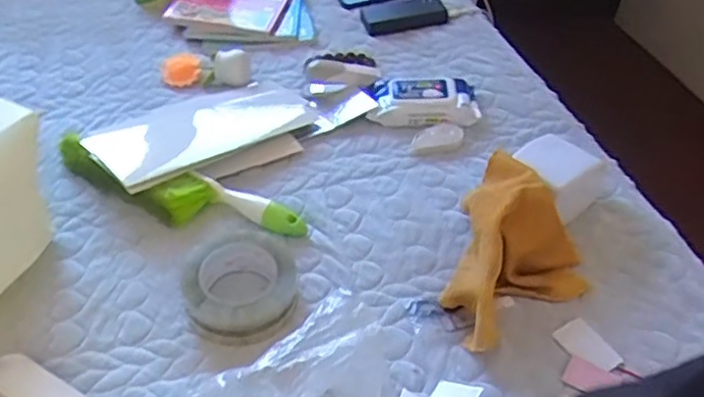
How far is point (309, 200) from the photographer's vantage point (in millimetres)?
832

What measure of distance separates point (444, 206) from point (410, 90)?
7.82 inches

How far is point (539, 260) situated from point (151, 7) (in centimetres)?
79.7

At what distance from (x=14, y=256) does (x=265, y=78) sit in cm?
48.8

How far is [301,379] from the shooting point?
1.869ft

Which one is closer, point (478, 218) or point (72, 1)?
point (478, 218)

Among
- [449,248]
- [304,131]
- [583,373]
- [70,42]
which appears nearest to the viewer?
[583,373]

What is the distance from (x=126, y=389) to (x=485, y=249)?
37.5 centimetres

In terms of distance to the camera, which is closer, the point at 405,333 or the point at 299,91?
the point at 405,333

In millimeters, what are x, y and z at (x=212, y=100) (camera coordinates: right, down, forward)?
(-207, -145, 989)

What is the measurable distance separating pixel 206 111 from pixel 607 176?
560mm

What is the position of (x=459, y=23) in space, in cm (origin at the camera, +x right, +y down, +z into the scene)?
(18.0, -29.1, 111.9)

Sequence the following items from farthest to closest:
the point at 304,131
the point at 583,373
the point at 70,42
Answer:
1. the point at 70,42
2. the point at 304,131
3. the point at 583,373

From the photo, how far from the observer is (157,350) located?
67.3cm

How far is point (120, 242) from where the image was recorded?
0.772 metres

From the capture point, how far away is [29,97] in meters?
0.952

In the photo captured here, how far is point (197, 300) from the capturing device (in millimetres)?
683

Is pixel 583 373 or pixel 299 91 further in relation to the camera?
pixel 299 91

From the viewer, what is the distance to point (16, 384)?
0.610 meters

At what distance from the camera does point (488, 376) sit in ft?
2.182

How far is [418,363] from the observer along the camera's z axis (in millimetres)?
669

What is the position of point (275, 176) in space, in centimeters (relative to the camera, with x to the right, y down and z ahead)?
(-9.9, -2.9, 86.7)

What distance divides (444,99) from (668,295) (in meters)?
0.389
